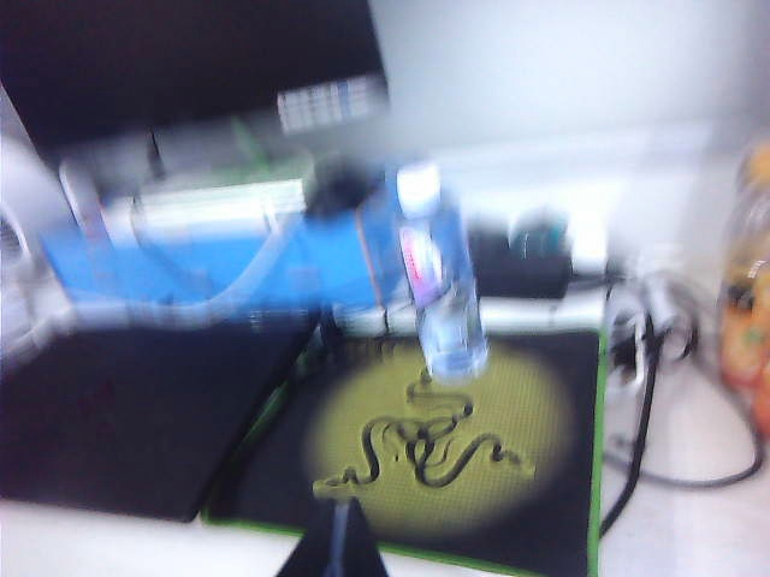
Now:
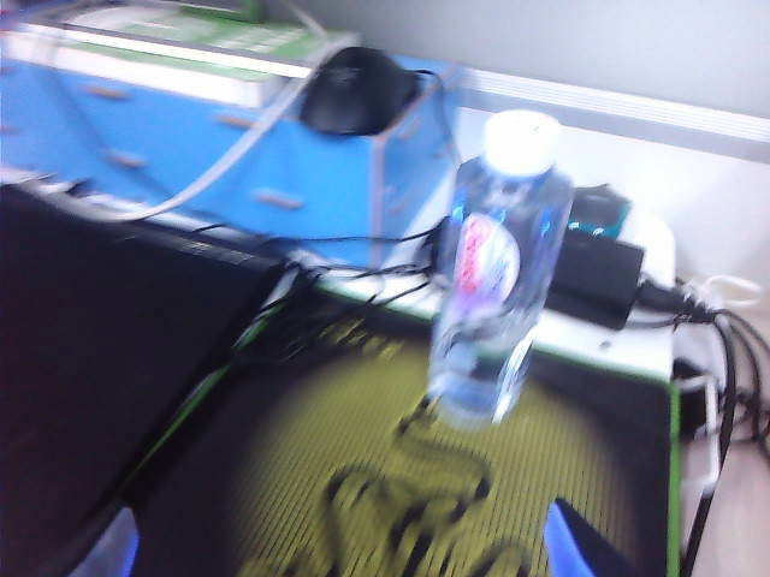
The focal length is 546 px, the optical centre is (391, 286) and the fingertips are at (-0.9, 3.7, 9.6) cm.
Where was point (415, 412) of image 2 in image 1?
[417, 380]
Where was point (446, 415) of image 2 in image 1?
[439, 377]
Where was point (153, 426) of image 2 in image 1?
[242, 423]
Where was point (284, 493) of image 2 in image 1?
[335, 441]
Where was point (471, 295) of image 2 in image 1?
[420, 284]
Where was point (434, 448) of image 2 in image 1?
[432, 397]
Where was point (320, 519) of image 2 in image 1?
[360, 450]
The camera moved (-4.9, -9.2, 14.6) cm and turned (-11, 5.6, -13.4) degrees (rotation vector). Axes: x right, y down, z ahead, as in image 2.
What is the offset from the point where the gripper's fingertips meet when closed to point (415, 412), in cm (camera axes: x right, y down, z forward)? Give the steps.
Match in image 1: (417, 380)
Lens distortion: small
Corrected for the turn = (417, 380) rotated by (11, -5.6, 13.4) degrees = (354, 272)
Shift in y = 272 - 412 = -140 px
Pixels from centre = 272 - 286 = -14 px
Depth = (focal length · move down - pixels from centre · move ahead) / shift = (546 · (-9.2) - (-14) · 14.6) / (-140) = (-5023.2 - (-204.4)) / (-140) = -4818.8 / (-140) = 34.4 cm
Right of the camera = (x - centre x) · depth / focal length = (415 - 391) · 34.4 / 546 = 1.5 cm
Down from the camera = (y - centre y) · depth / focal length = (412 - 286) · 34.4 / 546 = 7.9 cm
Offset = (right, down, depth) - fingertips = (1.5, 7.9, 34.4) - (-0.9, 3.7, 9.6) = (2.4, 4.2, 24.8) cm
Between the fingers? no
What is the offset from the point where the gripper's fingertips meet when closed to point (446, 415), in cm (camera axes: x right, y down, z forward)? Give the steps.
Match in image 1: (439, 377)
Lens distortion: small
Corrected for the turn = (439, 377) rotated by (11, -5.6, 13.4) degrees = (376, 274)
Shift in y = 274 - 415 = -141 px
Pixels from centre = 274 - 286 = -12 px
Depth = (focal length · move down - pixels from centre · move ahead) / shift = (546 · (-9.2) - (-12) · 14.6) / (-141) = (-5023.2 - (-175.2)) / (-141) = -4848 / (-141) = 34.4 cm
Right of the camera = (x - centre x) · depth / focal length = (446 - 391) · 34.4 / 546 = 3.5 cm
Down from the camera = (y - centre y) · depth / focal length = (415 - 286) · 34.4 / 546 = 8.1 cm
Offset = (right, down, depth) - fingertips = (3.5, 8.1, 34.4) - (-0.9, 3.7, 9.6) = (4.4, 4.4, 24.8) cm
Between the fingers? no
